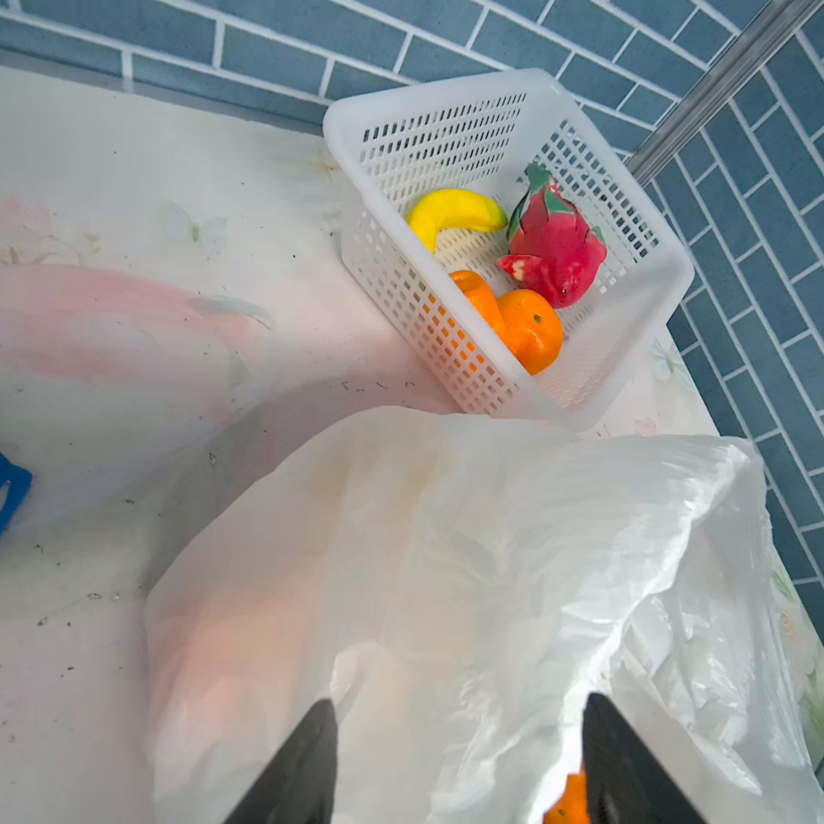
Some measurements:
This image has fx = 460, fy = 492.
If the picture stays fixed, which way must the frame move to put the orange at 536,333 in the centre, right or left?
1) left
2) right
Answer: 2) right
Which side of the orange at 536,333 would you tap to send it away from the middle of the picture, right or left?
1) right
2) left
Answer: 2) left
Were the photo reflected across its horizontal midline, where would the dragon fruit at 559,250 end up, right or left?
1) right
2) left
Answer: 1) right
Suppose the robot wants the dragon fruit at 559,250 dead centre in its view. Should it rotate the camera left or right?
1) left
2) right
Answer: 2) right
